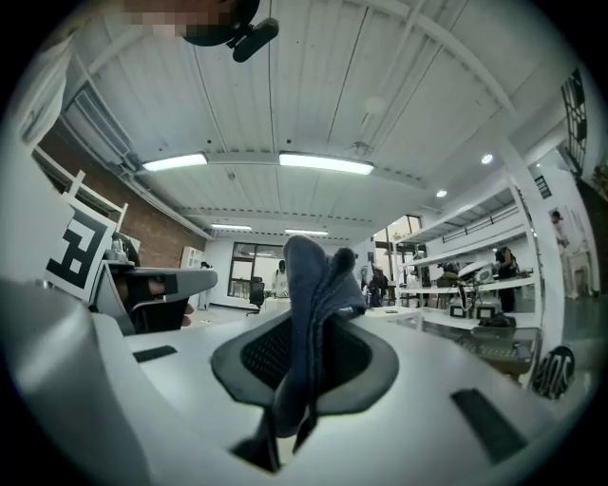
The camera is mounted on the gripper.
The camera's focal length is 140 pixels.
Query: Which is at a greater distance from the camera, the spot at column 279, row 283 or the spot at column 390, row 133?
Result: spot at column 279, row 283
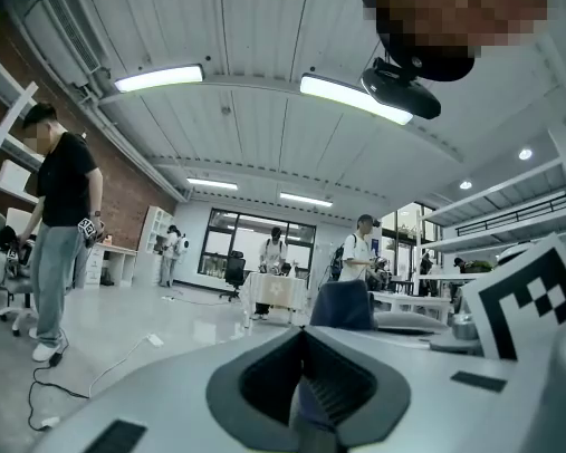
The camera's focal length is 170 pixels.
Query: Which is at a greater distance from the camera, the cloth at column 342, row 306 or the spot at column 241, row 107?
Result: spot at column 241, row 107
